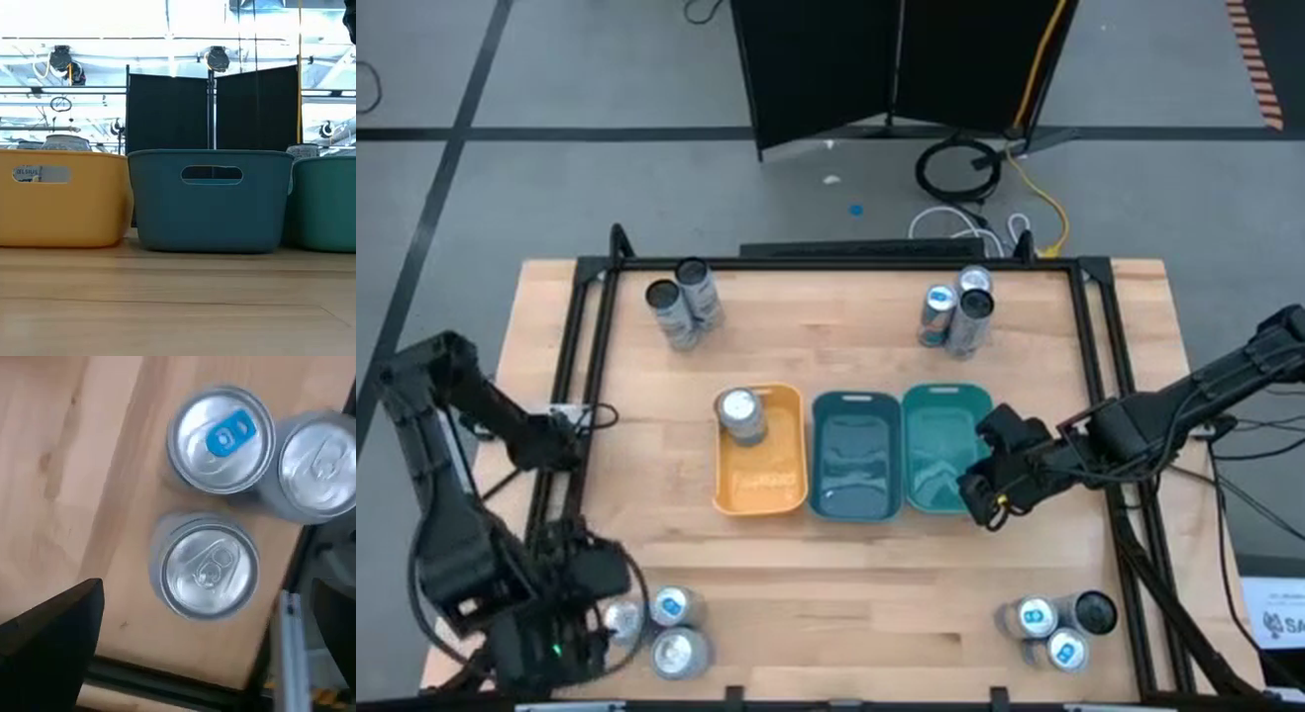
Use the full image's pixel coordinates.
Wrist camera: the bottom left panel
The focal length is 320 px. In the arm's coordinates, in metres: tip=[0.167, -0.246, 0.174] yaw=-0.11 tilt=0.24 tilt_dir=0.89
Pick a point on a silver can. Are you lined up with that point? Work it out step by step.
Silver can: pixel (210, 566)
Where the gripper would land: (182, 558)
Error right in the picture ≈ 0.013 m
Error up in the picture ≈ -0.004 m
Picture right, in the arm's axes = (cos(yaw), sin(yaw)) = (cos(-0.11), sin(-0.11)) = (0.994, -0.110)
Picture up, in the arm's axes = (-sin(yaw), cos(yaw)) = (0.110, 0.994)
Move = error right × picture right + error up × picture up = 0.013 × (0.994, -0.110) + (-0.004) × (0.110, 0.994) = (0.012, -0.005) m
Goal = tip + move = (0.167, -0.246) + (0.012, -0.005) = (0.179, -0.251) m
Distance to move = √(0.012² + (-0.005)²) = 0.013 m
Lined up (within 0.02 m)? 0.013 < 0.02, so yes
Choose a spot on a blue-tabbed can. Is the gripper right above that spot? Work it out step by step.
Blue-tabbed can: pixel (220, 437)
Where the gripper would land: (182, 558)
Error right in the picture ≈ 0.017 m
Error up in the picture ≈ 0.059 m
Picture right, in the arm's axes = (cos(yaw), sin(yaw)) = (cos(-0.11), sin(-0.11)) = (0.994, -0.110)
Picture up, in the arm's axes = (-sin(yaw), cos(yaw)) = (0.110, 0.994)
Move = error right × picture right + error up × picture up = 0.017 × (0.994, -0.110) + 0.059 × (0.110, 0.994) = (0.023, 0.057) m
Goal = tip + move = (0.167, -0.246) + (0.023, 0.057) = (0.190, -0.189) m
Distance to move = √(0.023² + 0.057²) = 0.061 m
Lined up (within 0.02 m)? 0.061 ≥ 0.02, so no
